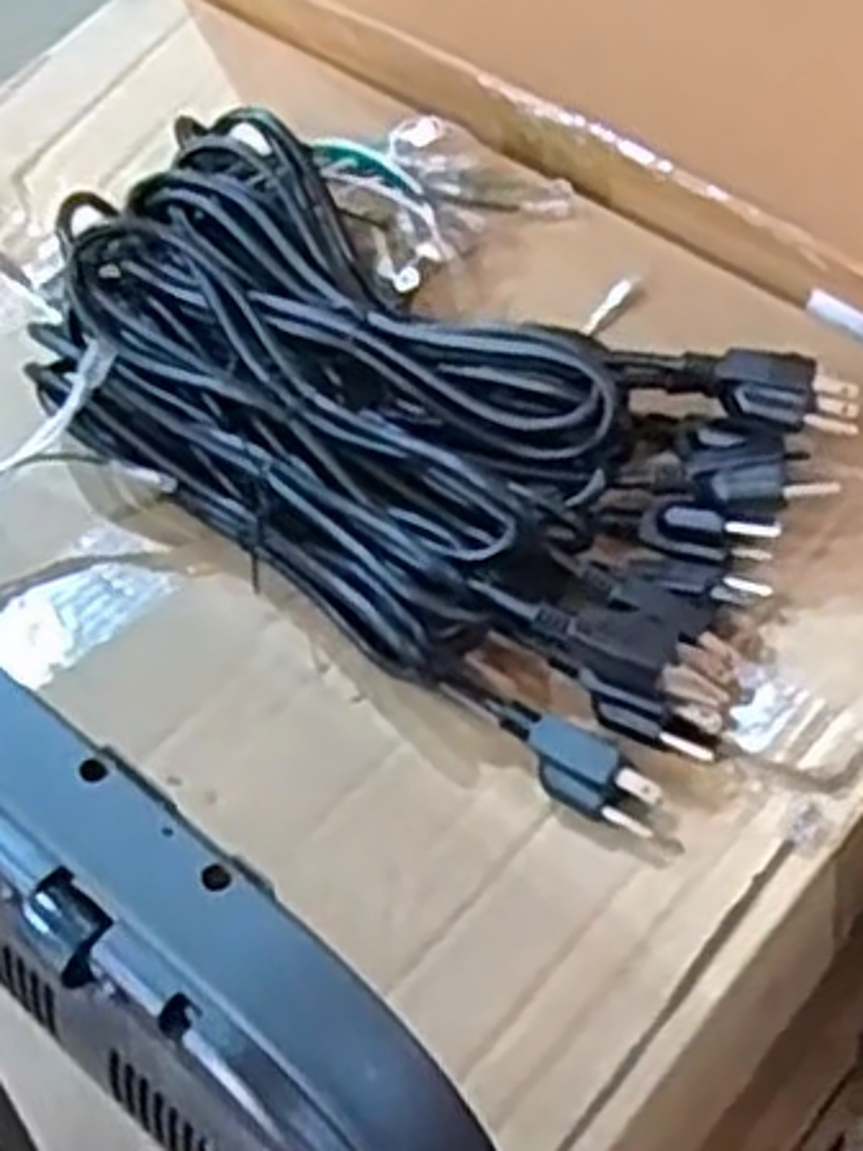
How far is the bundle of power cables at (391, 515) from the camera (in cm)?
64.0
